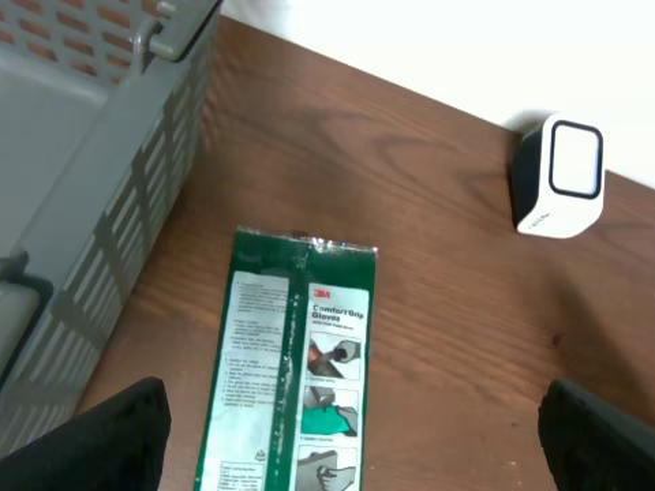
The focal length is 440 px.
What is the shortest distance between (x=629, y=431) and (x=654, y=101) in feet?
1.856

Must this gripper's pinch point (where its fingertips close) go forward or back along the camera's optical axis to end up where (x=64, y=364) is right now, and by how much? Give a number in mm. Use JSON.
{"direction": "forward", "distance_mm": 159}

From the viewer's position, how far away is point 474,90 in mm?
539

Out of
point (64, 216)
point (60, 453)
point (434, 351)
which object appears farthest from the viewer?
point (434, 351)

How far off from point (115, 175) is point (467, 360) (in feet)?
1.205

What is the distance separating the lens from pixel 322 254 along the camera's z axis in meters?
0.451

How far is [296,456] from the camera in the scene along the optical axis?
0.377 metres

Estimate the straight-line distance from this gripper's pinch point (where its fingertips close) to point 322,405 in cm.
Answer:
32.2

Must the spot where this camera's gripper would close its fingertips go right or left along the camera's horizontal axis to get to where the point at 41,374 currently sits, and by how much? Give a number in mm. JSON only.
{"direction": "left", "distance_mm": 143}

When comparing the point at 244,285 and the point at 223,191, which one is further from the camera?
the point at 223,191

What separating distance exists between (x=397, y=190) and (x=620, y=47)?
0.272m

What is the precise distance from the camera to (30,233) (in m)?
0.204

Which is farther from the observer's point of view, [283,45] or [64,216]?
[283,45]

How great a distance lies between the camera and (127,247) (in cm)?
28.6

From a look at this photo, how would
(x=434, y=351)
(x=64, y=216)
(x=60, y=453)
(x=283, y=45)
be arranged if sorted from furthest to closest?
(x=283, y=45) → (x=434, y=351) → (x=64, y=216) → (x=60, y=453)

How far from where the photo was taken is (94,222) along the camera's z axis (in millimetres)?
213

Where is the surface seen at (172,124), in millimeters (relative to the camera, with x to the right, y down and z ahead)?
(-95, -74, 278)

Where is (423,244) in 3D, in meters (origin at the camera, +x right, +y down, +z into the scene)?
(0.106, -0.001, 0.485)

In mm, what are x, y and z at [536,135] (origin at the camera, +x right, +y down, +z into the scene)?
(237, -124, 488)

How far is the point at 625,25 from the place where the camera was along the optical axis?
1.368ft

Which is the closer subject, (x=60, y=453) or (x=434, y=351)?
(x=60, y=453)

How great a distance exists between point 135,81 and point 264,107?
26.4 centimetres

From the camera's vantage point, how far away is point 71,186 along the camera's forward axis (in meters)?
0.217

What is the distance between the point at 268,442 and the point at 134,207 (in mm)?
228

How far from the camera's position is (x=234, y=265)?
1.397ft

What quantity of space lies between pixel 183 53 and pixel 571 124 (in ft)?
1.384

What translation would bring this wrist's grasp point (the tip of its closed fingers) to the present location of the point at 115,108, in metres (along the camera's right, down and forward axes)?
(-0.115, -0.106, 0.141)
